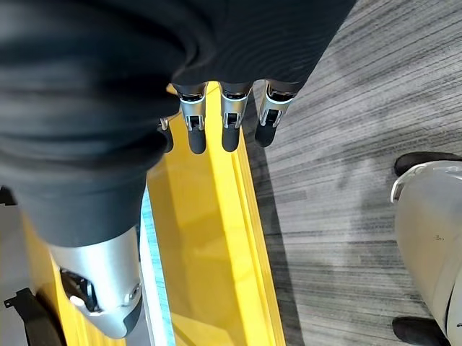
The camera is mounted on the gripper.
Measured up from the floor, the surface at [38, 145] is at twenty-four inches.
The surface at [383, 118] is zero inches above the floor.
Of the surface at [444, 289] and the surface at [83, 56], the surface at [83, 56] is higher.
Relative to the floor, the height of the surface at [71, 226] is twenty-four inches.
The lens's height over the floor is twenty-five inches.
